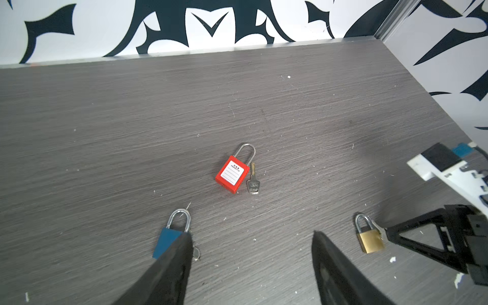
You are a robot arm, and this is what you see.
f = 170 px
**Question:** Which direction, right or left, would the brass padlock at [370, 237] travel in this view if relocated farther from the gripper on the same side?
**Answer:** right

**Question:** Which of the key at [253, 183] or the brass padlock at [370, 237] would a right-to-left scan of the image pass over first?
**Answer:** the brass padlock

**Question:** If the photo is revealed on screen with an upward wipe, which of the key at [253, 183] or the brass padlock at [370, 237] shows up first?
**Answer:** the brass padlock

